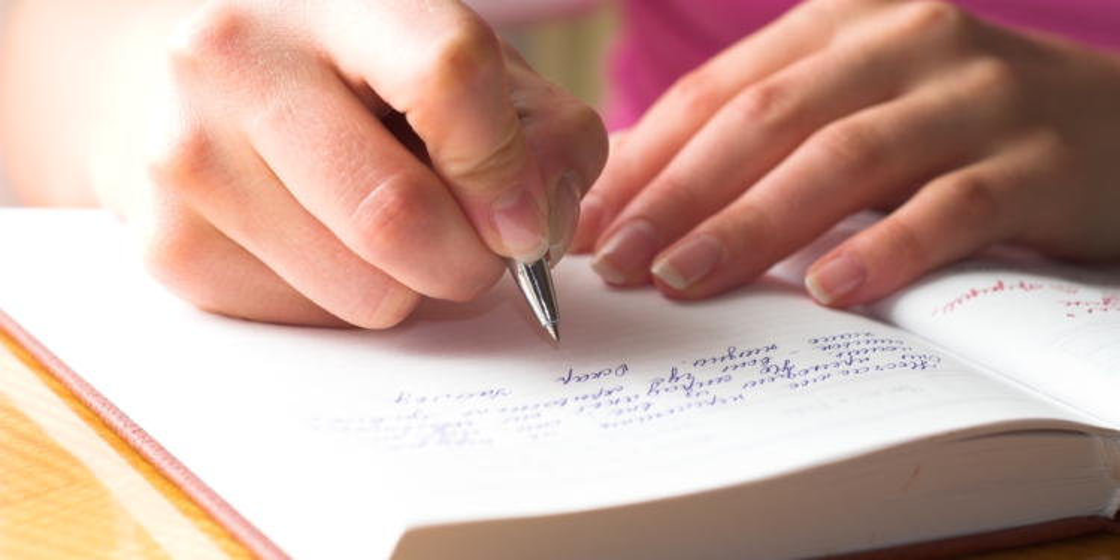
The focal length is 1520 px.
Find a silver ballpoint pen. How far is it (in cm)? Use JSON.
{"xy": [538, 291], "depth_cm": 32.1}
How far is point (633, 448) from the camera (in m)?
0.273
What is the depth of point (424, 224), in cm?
30.2
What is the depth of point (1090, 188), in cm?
42.4
